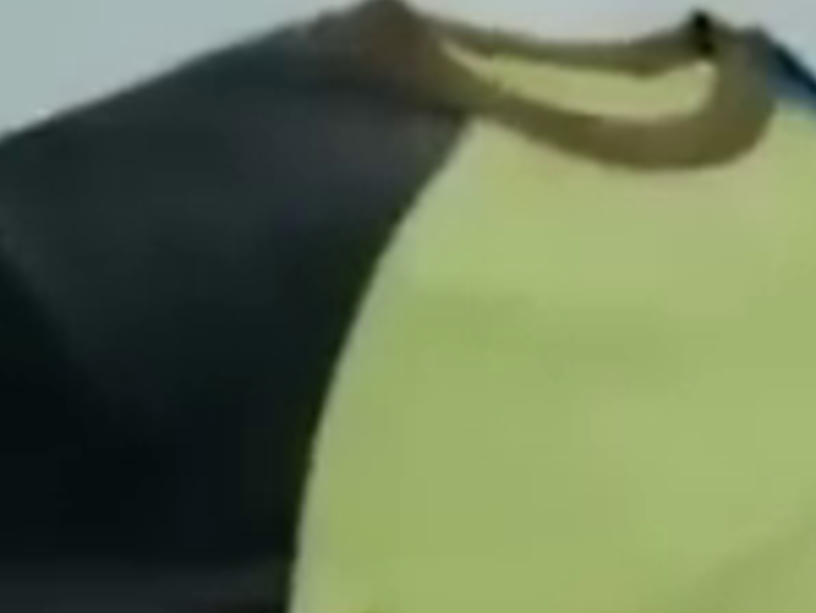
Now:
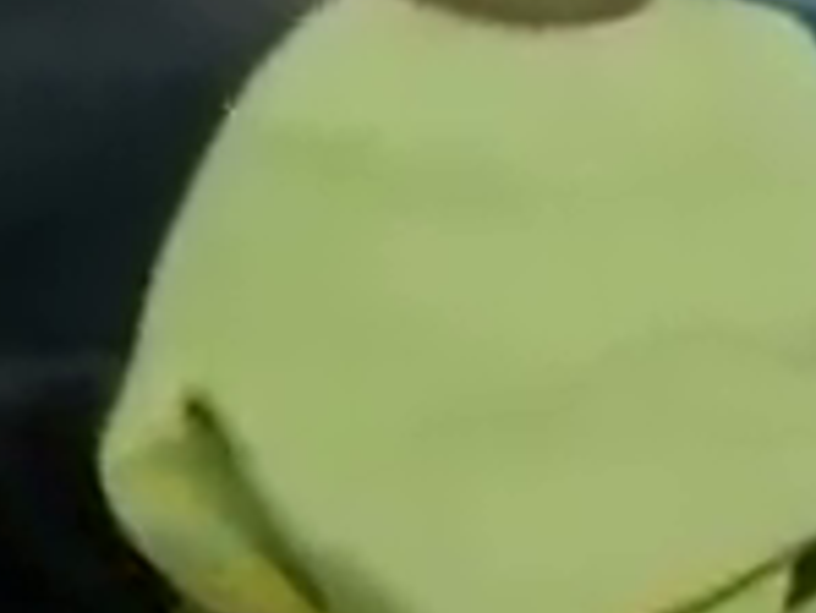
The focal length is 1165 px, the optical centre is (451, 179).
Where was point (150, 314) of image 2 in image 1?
[310, 517]
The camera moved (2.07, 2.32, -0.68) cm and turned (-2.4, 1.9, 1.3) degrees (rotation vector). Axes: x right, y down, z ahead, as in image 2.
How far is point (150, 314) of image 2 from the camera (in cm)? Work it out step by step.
In image 1: (310, 517)
Lens distortion: too large to triangulate
Depth ~ 17.7 cm
